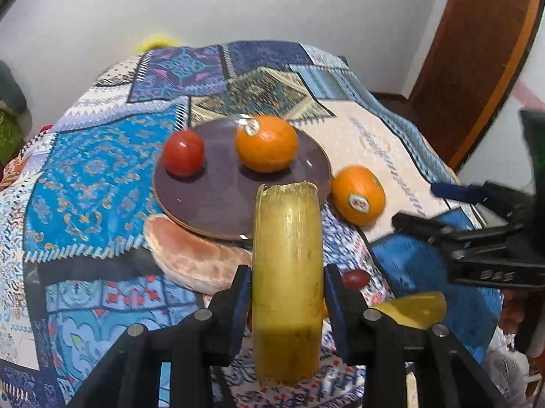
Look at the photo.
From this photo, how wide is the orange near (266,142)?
6.5 cm

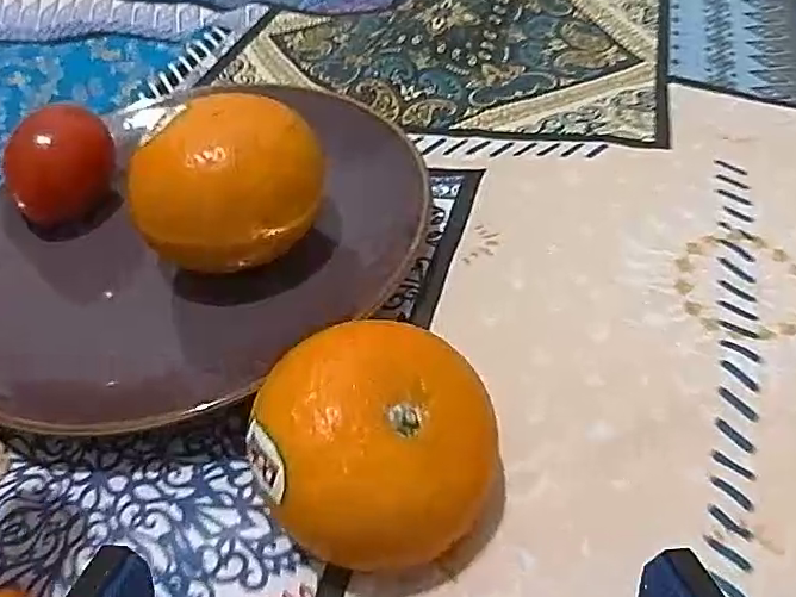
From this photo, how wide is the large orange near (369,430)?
5.9 cm

